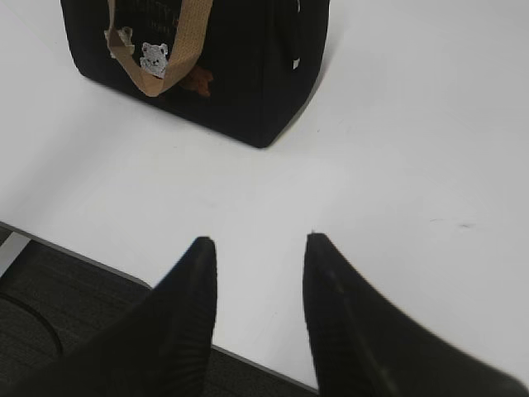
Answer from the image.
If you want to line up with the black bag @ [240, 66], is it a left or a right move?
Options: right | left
left
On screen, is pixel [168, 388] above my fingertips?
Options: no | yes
no
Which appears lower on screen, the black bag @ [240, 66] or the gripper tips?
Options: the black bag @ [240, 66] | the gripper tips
the gripper tips
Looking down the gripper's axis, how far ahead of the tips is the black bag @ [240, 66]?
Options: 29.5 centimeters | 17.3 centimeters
29.5 centimeters
